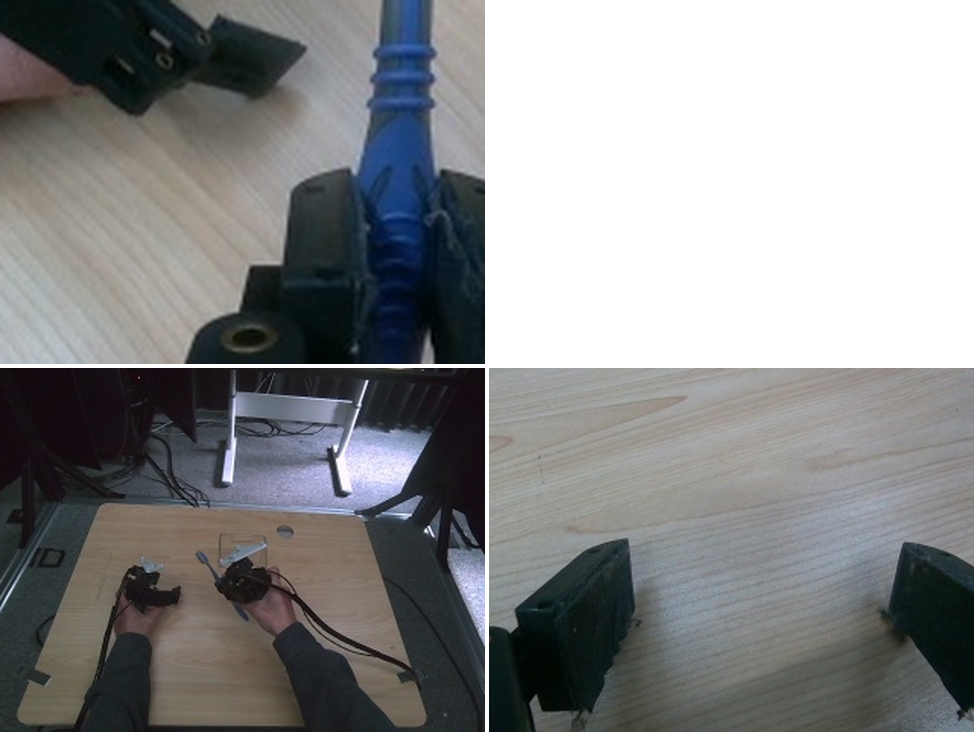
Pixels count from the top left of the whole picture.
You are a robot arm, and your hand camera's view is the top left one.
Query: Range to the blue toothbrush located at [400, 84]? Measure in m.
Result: Roughly 0.097 meters.
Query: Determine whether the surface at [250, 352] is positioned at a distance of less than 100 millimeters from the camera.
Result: Yes
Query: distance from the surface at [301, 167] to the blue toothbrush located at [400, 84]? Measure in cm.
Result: Around 14.5 centimeters.
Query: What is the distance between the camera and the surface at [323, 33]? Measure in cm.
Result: It's roughly 26.8 centimeters from the lens.
